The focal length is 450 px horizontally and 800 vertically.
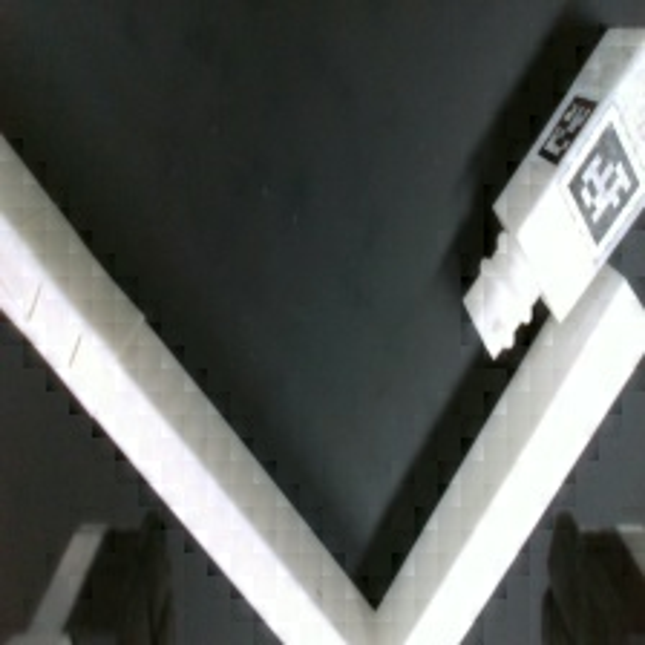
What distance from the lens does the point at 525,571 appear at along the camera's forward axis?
24.8 centimetres

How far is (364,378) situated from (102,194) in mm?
136

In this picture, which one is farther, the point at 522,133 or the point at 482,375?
the point at 482,375

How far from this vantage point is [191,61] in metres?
0.204

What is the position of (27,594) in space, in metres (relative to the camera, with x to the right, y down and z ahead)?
(-0.172, 0.090, 0.261)

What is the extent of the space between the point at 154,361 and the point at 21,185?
75 mm

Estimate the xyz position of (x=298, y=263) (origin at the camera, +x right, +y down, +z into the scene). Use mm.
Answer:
(-14, -15, 220)

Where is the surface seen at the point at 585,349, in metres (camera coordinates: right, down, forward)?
(0.109, 0.008, 0.192)

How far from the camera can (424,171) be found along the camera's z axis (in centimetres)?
21.0

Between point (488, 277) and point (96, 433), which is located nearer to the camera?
point (488, 277)

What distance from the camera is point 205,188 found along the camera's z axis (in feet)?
0.704

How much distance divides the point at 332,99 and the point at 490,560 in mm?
141

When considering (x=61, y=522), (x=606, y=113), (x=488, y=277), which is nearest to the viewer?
(x=606, y=113)

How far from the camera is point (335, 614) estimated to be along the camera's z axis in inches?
8.90

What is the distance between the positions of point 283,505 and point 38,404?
133 millimetres

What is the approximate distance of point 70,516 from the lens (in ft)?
0.825

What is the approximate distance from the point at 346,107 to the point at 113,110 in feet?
0.350

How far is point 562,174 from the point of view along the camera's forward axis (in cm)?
18.0

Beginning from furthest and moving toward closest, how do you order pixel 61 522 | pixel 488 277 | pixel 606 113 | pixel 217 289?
pixel 61 522 > pixel 217 289 > pixel 488 277 > pixel 606 113

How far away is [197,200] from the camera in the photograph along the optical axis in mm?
216

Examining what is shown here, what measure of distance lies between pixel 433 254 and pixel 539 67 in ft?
0.209

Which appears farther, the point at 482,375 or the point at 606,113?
the point at 482,375

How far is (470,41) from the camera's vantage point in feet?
0.652
